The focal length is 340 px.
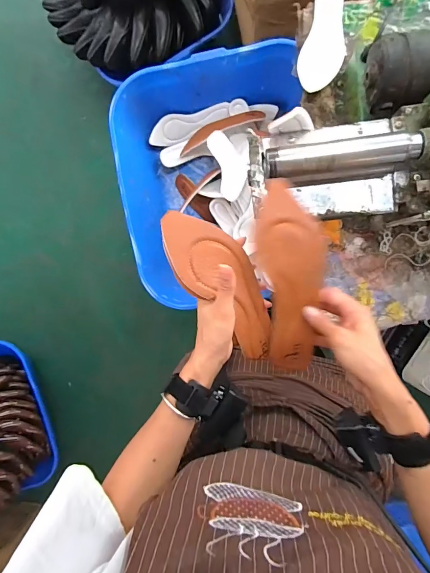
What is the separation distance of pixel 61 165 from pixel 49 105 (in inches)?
8.77

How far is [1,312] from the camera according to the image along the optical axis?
147.0cm

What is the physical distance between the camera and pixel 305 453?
414 mm

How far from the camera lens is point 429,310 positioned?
66.6 cm

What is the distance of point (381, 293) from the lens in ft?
2.175

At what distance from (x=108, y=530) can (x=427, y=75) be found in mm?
665

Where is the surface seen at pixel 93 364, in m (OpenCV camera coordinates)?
(-0.531, 0.339, 1.486)

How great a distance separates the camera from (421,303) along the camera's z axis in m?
0.657

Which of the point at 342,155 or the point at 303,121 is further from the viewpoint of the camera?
the point at 303,121

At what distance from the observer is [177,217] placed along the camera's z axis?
1.254ft

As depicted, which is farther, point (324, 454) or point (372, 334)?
point (324, 454)

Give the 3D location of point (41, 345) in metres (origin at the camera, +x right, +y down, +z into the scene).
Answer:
(-0.749, 0.252, 1.468)

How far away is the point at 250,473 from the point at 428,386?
0.868 metres

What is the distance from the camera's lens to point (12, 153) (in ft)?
4.593

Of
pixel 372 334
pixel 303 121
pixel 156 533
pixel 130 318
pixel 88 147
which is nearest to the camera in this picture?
pixel 156 533

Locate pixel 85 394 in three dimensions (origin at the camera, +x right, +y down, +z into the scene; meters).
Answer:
(-0.561, 0.472, 1.481)

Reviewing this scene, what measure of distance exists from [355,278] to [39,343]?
4.374 ft

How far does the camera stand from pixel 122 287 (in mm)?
1499

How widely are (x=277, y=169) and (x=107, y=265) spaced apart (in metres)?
1.189

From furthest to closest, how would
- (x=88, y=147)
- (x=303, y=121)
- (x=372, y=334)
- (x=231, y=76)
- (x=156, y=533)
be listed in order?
1. (x=88, y=147)
2. (x=231, y=76)
3. (x=303, y=121)
4. (x=372, y=334)
5. (x=156, y=533)

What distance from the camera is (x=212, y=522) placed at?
10.29 inches

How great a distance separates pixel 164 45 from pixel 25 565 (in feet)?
4.239

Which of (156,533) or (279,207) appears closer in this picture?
(156,533)
